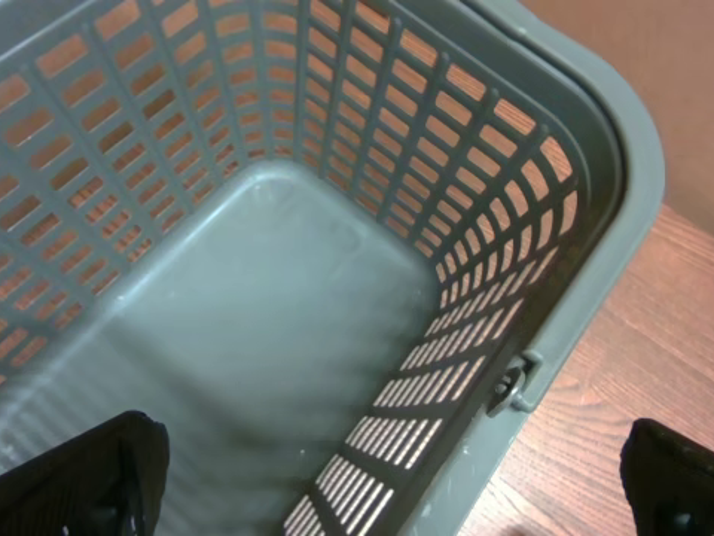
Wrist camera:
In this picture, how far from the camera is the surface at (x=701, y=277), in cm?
52.2
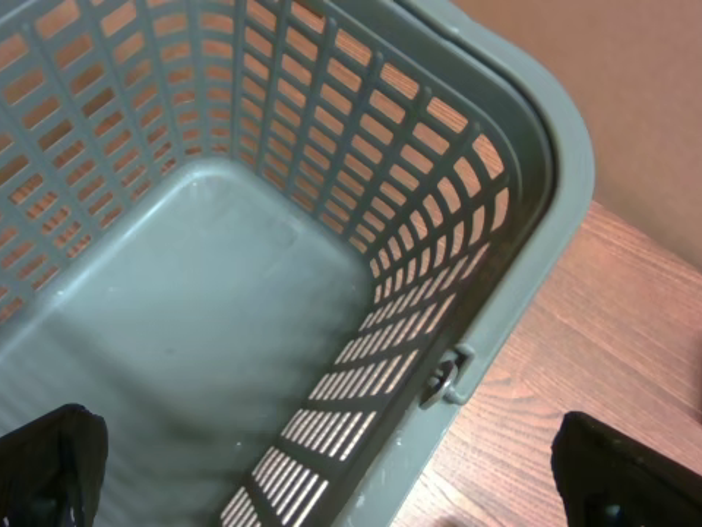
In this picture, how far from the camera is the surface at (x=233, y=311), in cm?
43.0
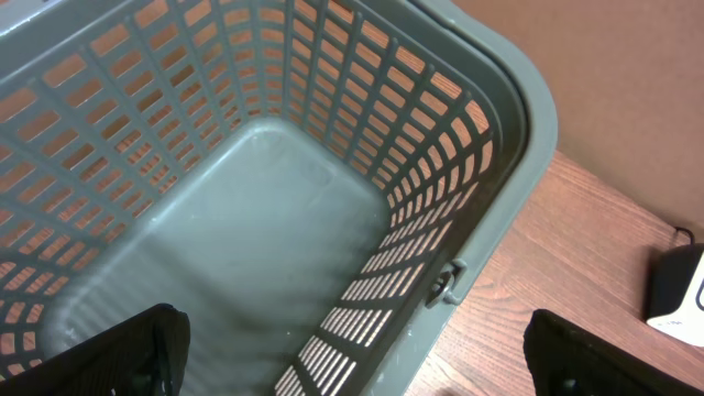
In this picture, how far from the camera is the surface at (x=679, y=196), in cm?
52.0
